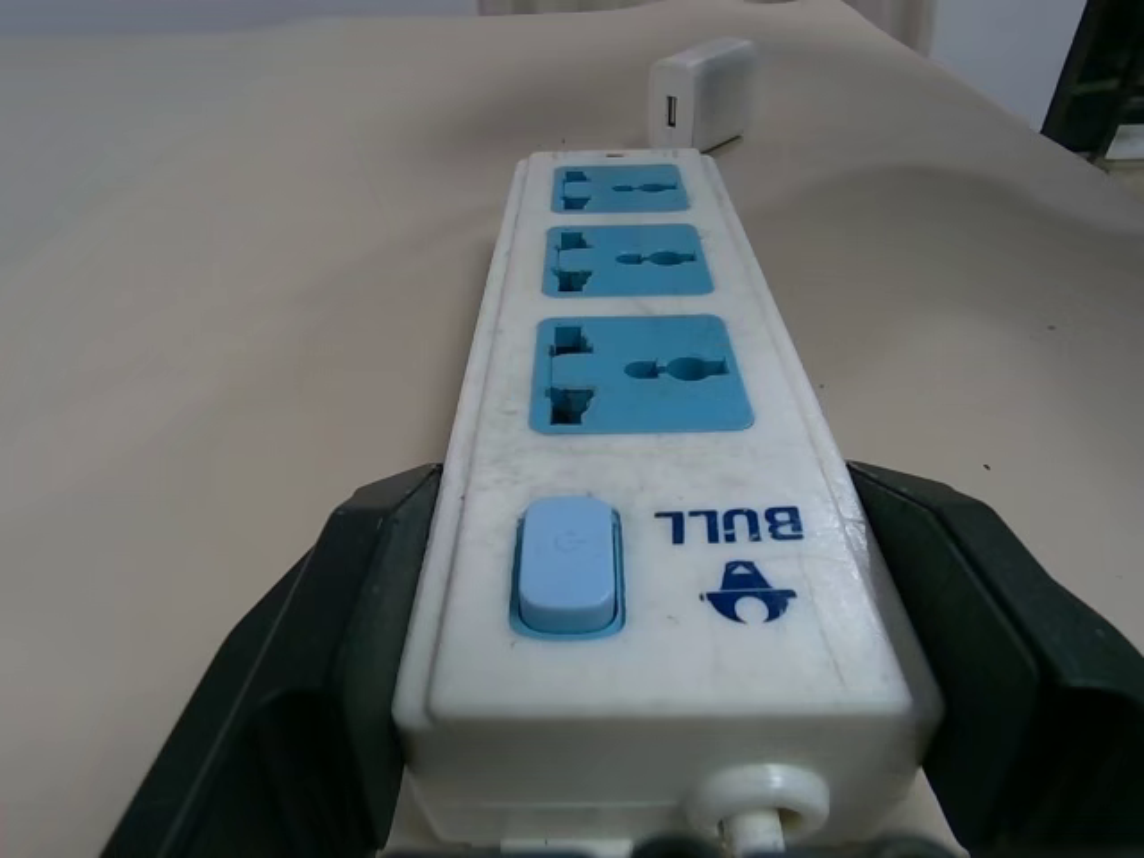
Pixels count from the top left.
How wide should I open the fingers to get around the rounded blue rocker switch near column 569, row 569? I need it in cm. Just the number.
1.2
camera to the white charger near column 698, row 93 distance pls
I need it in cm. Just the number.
24.7
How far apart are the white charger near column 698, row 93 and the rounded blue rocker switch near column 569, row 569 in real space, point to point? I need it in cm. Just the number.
22.3
